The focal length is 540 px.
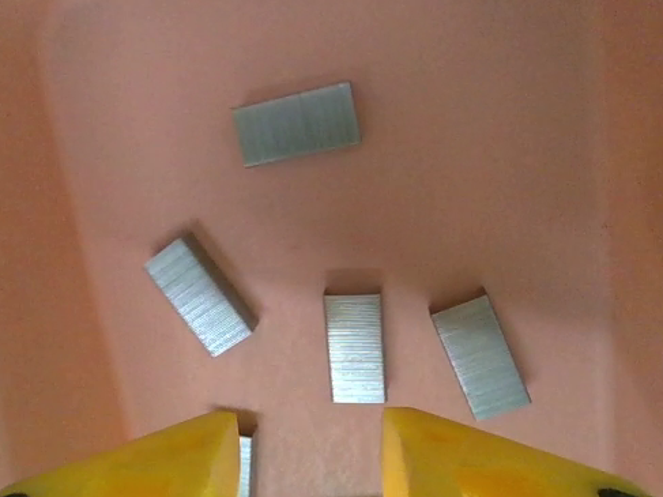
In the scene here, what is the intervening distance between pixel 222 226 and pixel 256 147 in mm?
20

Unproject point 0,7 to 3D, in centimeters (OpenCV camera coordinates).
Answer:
(-6.7, -4.9, 10.4)

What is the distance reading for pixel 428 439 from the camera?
0.078m

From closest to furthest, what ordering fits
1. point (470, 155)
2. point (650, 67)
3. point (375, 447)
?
point (650, 67)
point (470, 155)
point (375, 447)

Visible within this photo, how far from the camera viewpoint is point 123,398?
0.133 metres

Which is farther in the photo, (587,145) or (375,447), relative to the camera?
(375,447)

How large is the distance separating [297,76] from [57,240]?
6.5 centimetres

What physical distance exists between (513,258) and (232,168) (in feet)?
0.206

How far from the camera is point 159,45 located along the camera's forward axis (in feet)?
0.365

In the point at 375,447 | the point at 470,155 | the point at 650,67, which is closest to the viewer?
the point at 650,67

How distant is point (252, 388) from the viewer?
0.428ft

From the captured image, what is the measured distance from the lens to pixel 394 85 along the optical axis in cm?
10.9

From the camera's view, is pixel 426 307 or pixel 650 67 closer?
pixel 650 67

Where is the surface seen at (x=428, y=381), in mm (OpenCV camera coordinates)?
(22, 30, 125)

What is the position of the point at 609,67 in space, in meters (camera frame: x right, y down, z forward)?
(0.051, -0.033, 0.101)

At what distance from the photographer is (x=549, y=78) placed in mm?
105

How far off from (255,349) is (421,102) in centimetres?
6.7

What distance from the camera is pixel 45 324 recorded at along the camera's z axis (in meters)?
0.114

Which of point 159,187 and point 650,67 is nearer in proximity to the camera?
point 650,67

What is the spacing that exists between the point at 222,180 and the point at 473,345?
0.065 meters

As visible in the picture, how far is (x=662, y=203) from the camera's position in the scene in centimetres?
9.1

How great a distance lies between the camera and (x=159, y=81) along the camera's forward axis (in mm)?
113
